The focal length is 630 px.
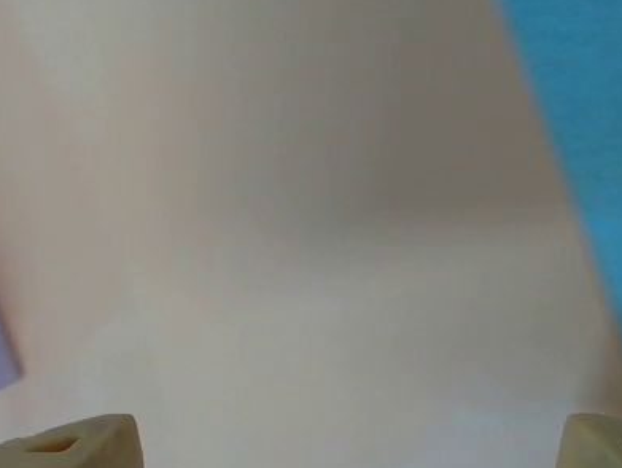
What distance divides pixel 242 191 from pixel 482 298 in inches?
2.11

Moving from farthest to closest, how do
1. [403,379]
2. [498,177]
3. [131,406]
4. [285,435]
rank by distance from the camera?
[131,406] > [285,435] > [403,379] > [498,177]

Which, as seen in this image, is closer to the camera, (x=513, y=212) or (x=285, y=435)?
(x=513, y=212)

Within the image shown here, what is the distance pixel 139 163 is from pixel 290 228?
0.04m

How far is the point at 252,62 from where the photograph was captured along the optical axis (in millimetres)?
120

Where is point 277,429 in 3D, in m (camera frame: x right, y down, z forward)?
(-0.007, 0.044, 0.144)

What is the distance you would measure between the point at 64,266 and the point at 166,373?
4.2 cm

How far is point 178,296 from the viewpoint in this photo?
15.1 centimetres

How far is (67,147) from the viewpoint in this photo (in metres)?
0.16

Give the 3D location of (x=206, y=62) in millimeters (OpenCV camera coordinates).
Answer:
(-21, -35, 127)

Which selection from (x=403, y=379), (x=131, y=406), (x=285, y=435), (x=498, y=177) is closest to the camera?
(x=498, y=177)

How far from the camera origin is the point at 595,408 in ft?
0.33

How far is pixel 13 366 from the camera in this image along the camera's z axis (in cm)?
20.1

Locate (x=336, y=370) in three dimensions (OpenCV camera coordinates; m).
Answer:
(0.005, 0.028, 0.129)

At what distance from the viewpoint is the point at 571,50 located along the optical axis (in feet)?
0.29

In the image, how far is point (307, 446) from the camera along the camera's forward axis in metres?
0.14

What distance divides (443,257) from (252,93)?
4.9cm

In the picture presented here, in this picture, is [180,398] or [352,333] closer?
[352,333]

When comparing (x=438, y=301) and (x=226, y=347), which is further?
(x=226, y=347)

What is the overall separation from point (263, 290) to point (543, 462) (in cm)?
6.4

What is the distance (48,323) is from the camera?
0.19m

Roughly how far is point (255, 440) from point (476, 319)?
67 mm

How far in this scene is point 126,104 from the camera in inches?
5.64
